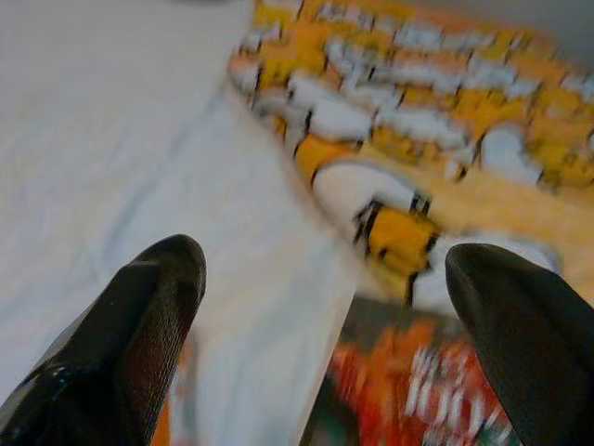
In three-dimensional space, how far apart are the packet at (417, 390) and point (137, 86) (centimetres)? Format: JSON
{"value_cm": 49.8}
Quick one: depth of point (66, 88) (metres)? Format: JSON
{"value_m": 0.483}
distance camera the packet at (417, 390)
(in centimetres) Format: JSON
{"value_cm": 24.0}
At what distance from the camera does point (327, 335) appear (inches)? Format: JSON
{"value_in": 11.1}
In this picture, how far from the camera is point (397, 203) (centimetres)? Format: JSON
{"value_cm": 35.6}
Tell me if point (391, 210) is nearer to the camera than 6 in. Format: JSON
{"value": false}
